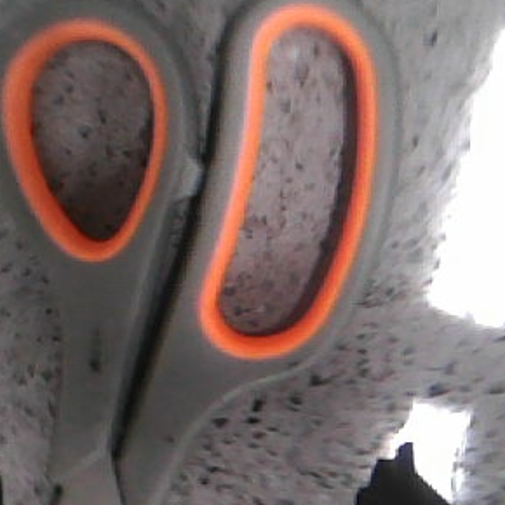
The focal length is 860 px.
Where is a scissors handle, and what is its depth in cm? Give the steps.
Position in the image: (204, 361)
Edge pixels: (188, 247), (362, 293)
Span in pixels = √((362 − 188)² + (293 − 247)²) = 180 px
Real span ≈ 3.4 cm
Distance = focal length × real span ÷ span in pixels = 860 × 3.4 ÷ 180 = 16.2 cm
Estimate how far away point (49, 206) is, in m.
0.168
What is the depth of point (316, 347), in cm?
16.5
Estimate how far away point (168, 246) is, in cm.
16.4
